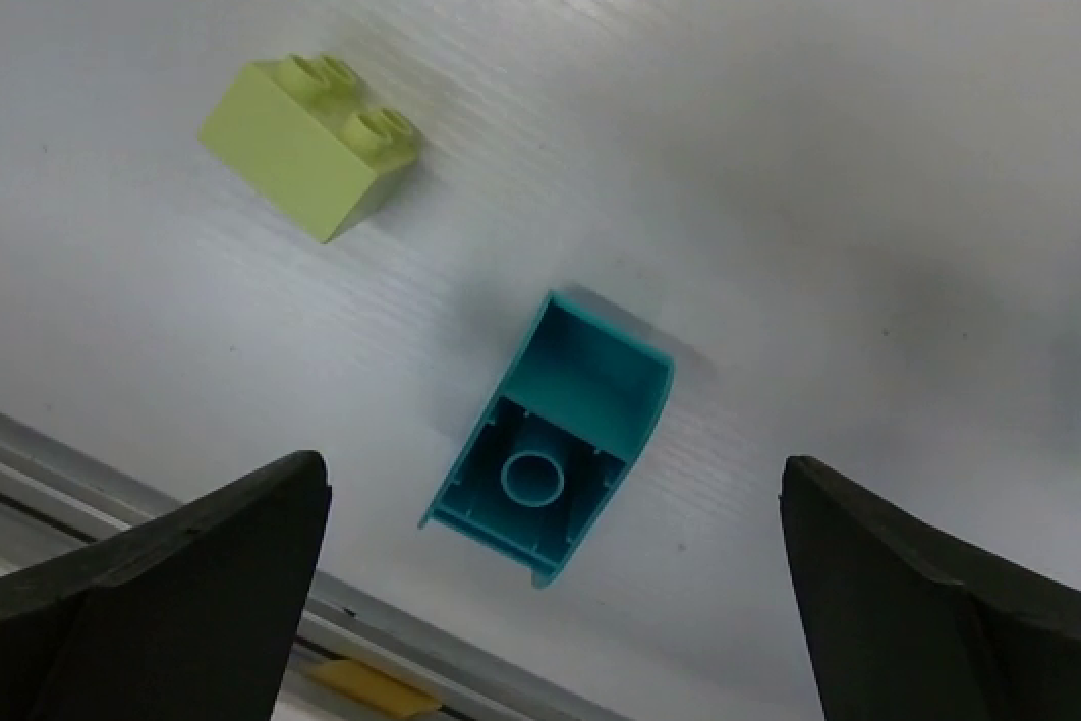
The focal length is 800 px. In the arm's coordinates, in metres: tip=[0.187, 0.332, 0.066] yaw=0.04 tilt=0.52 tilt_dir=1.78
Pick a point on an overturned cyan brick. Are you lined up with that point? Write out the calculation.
Overturned cyan brick: pixel (548, 438)
Spot straight below the gripper: (567, 419)
Gap right in the picture ≈ -0.004 m
Gap up in the picture ≈ -0.005 m
Picture right, in the arm's axes = (cos(yaw), sin(yaw)) = (cos(0.04), sin(0.04)) = (0.999, 0.040)
Picture up, in the arm's axes = (-sin(yaw), cos(yaw)) = (-0.040, 0.999)
Move = gap right · picture right + gap up · picture up = -0.004 · (0.999, 0.040) + (-0.005) · (-0.040, 0.999) = (-0.004, -0.005) m
Target = tip + move = (0.187, 0.332) + (-0.004, -0.005) = (0.183, 0.327) m
Distance to move = √((-0.004)² + (-0.005)²) = 0.006 m
Lined up (within 0.02 m)? 0.006 < 0.02, so yes
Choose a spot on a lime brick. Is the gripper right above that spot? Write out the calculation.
Lime brick: pixel (308, 145)
Spot straight below the gripper: (567, 419)
Gap right in the picture ≈ -0.049 m
Gap up in the picture ≈ 0.058 m
Picture right, in the arm's axes = (cos(yaw), sin(yaw)) = (cos(0.04), sin(0.04)) = (0.999, 0.040)
Picture up, in the arm's axes = (-sin(yaw), cos(yaw)) = (-0.040, 0.999)
Move = gap right · picture right + gap up · picture up = -0.049 · (0.999, 0.040) + 0.058 · (-0.040, 0.999) = (-0.051, 0.056) m
Target = tip + move = (0.187, 0.332) + (-0.051, 0.056) = (0.136, 0.388) m
Distance to move = √((-0.051)² + 0.056²) = 0.076 m
Lined up (within 0.02 m)? 0.076 ≥ 0.02, so no
